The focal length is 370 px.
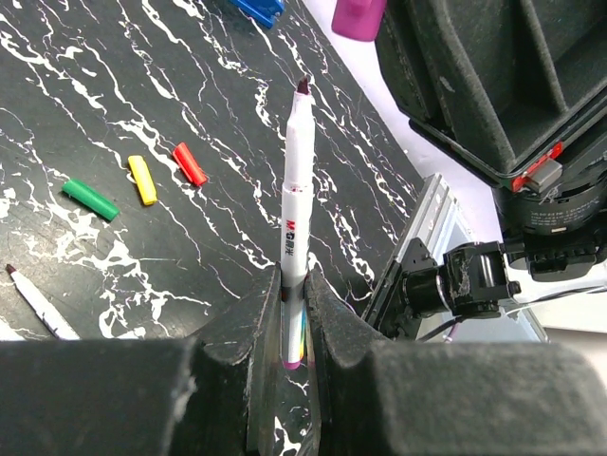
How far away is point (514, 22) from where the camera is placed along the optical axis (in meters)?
0.095

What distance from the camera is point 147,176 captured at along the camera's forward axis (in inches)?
12.44

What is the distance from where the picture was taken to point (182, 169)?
34.9cm

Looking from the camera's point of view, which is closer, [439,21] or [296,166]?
[439,21]

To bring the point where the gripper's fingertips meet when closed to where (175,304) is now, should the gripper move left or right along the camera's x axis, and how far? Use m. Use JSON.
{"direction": "left", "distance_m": 0.099}

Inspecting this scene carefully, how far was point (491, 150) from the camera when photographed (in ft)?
0.362

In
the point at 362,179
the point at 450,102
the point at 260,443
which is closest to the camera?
the point at 260,443

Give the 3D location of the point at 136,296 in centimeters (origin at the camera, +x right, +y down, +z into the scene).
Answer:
(-12.6, 5.2, 29.0)

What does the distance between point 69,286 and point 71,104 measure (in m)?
0.149

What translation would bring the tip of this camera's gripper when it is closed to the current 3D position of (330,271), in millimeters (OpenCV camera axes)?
(42, 30, 294)

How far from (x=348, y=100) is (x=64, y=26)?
1.284 ft

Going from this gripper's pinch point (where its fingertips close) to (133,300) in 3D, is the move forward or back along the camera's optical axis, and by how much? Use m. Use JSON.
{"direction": "forward", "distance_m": 0.138}

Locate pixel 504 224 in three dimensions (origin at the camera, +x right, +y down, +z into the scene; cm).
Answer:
(13.7, -0.4, 24.5)

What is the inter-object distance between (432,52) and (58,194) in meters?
0.280

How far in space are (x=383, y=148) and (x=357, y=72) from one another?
0.140m

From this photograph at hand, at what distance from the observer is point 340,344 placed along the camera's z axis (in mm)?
76

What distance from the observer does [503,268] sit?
0.413m

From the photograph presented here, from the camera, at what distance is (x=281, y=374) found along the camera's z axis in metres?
0.355

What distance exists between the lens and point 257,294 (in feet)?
0.369

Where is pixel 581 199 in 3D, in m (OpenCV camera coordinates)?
(0.143, -0.015, 0.185)

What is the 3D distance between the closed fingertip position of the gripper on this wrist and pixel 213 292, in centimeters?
20.4

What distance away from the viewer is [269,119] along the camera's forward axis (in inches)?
17.80

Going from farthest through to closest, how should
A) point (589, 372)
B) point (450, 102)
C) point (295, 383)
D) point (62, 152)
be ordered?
1. point (295, 383)
2. point (62, 152)
3. point (450, 102)
4. point (589, 372)

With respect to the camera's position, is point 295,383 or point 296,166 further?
point 295,383

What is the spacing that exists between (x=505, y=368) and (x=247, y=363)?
1.64 inches

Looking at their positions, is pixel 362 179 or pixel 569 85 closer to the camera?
pixel 569 85

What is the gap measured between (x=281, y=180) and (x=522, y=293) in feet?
0.965
